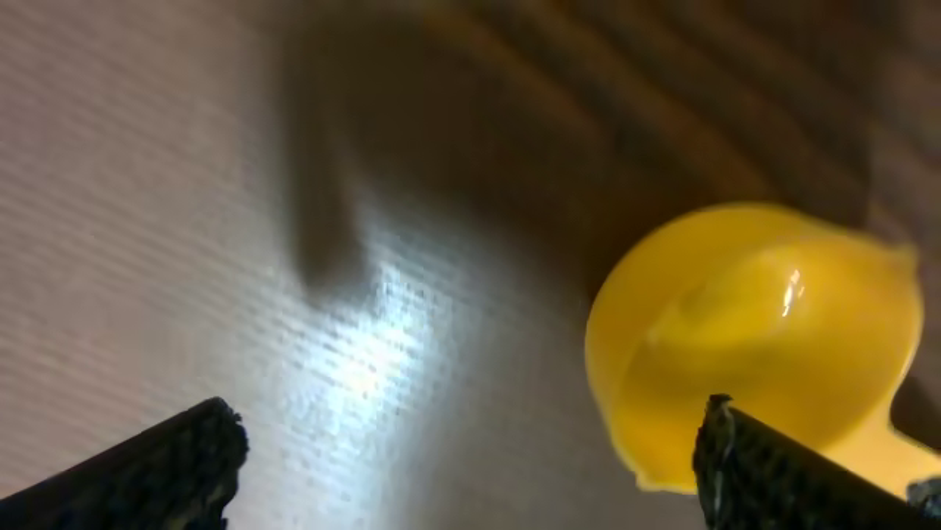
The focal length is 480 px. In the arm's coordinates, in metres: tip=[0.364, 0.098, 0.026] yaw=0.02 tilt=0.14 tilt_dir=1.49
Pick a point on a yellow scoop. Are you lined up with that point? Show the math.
Yellow scoop: at (756, 308)
Going straight down, the gripper lands at: (468, 350)
Offset right in the image ~ 0.068 m
Offset up in the image ~ 0.018 m
Image right, in the arm's axes = (cos(yaw), sin(yaw)) = (cos(0.02), sin(0.02)) = (1.000, 0.020)
Image up, in the arm's axes = (-sin(yaw), cos(yaw)) = (-0.020, 1.000)
Move = offset right * image right + offset up * image up = 0.068 * (1.000, 0.020) + 0.018 * (-0.020, 1.000) = (0.068, 0.019) m
Goal = tip + move = (0.364, 0.098) + (0.068, 0.019) = (0.432, 0.117) m
Distance to move = sqrt(0.068**2 + 0.019**2) = 0.071 m
Lined up (within 0.02 m)? 0.071 >= 0.02, so no
